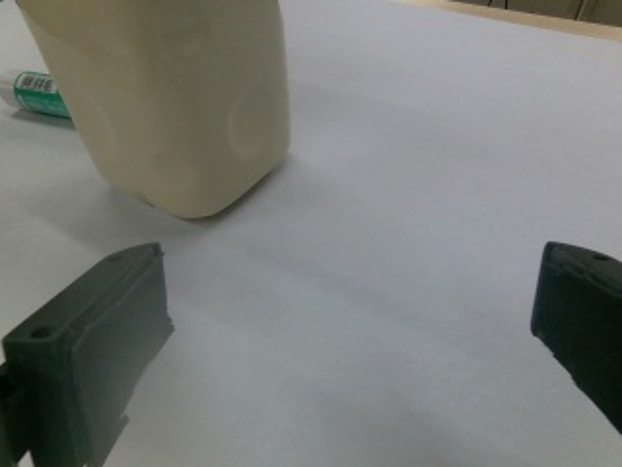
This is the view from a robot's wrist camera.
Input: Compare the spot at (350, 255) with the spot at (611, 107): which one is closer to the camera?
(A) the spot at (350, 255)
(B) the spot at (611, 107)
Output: A
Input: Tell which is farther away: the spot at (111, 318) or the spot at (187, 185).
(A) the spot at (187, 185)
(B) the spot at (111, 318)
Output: A
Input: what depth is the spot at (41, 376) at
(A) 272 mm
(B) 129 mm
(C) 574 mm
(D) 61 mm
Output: D
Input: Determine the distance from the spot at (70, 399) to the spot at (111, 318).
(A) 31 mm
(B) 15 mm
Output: B
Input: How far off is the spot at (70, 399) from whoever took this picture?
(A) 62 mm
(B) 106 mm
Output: A
